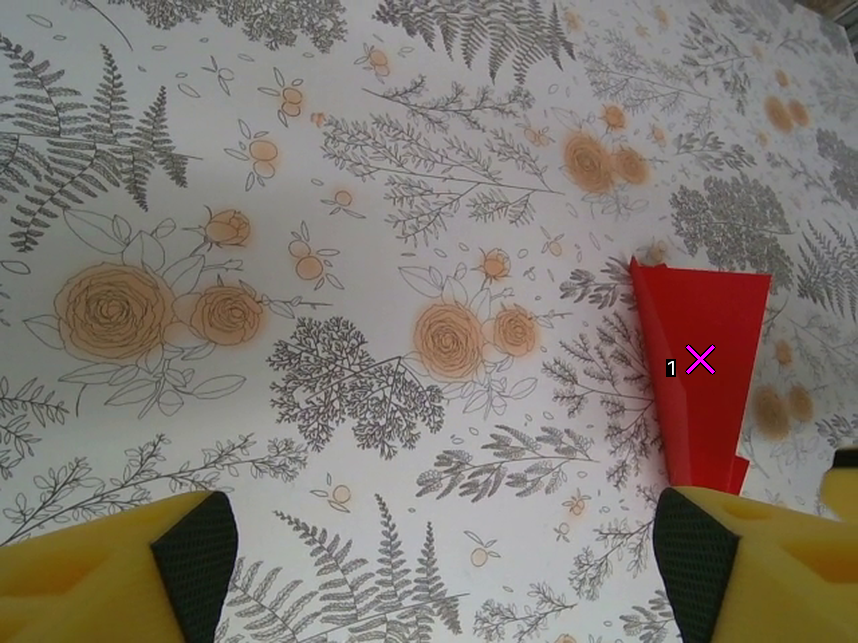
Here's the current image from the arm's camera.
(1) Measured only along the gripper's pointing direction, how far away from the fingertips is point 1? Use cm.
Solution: 19.1
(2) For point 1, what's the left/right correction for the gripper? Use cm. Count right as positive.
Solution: +15.1
